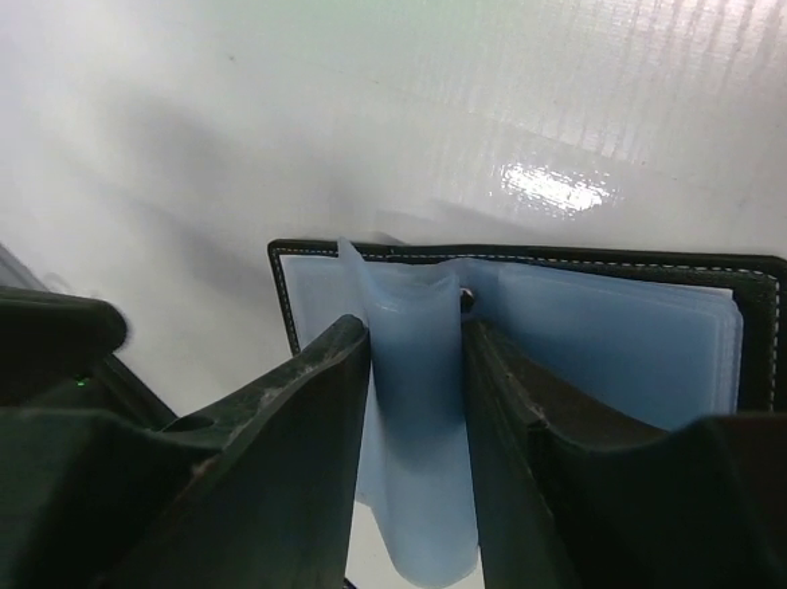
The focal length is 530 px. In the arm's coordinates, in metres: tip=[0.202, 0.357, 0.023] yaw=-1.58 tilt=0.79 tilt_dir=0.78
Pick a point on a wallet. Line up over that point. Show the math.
Wallet: pixel (676, 340)
Spot straight below the gripper: (442, 313)
Offset right in the image ≈ 0.066 m
Offset up in the image ≈ 0.015 m (measured parallel to the ground, though from here the point appears below the landing spot)
Image right, in the arm's axes = (cos(yaw), sin(yaw)) = (cos(-1.58), sin(-1.58)) = (-0.009, -1.000)
Image up, in the arm's axes = (-sin(yaw), cos(yaw)) = (1.000, -0.009)
Move = offset right × image right + offset up × image up = 0.066 × (-0.009, -1.000) + 0.015 × (1.000, -0.009) = (0.014, -0.066) m
Target = tip + move = (0.202, 0.357) + (0.014, -0.066) = (0.216, 0.291) m
Length of the move = √(0.014² + (-0.066)²) = 0.067 m
Lined up already (within 0.02 m)? 0.067 ≥ 0.02, so no
